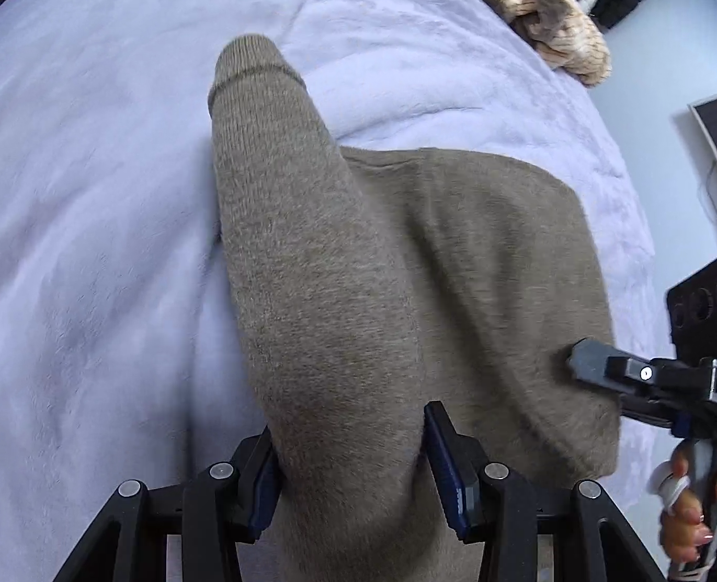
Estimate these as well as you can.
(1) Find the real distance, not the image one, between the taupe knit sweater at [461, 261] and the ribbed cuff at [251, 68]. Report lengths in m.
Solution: 0.12 m
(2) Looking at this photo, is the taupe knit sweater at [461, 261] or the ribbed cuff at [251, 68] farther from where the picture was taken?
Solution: The taupe knit sweater
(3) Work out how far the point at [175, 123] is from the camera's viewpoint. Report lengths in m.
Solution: 0.16 m
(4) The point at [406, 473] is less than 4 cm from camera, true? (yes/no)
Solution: No
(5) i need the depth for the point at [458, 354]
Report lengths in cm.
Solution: 14 cm
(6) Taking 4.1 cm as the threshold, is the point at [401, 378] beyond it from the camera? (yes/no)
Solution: Yes
